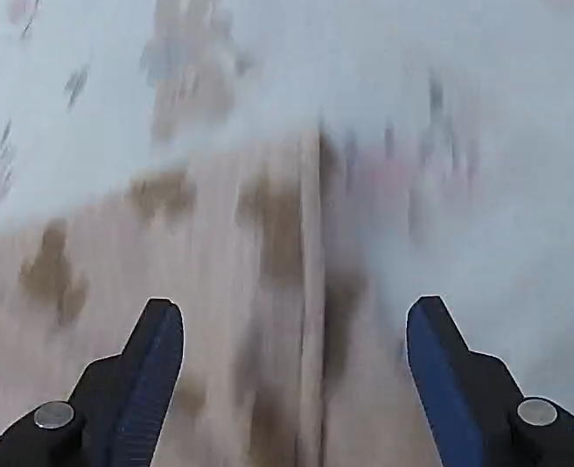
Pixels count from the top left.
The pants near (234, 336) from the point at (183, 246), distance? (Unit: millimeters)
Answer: I'd say 41 millimeters.
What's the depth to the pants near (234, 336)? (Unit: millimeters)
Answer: Estimated at 193 millimeters.
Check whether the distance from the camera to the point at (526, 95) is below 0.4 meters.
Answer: yes
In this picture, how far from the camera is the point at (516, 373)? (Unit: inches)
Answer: 6.2 inches or so.
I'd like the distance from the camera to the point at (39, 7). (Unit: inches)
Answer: Maybe 10.9 inches.
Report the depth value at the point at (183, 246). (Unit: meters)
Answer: 0.208 meters, roughly.
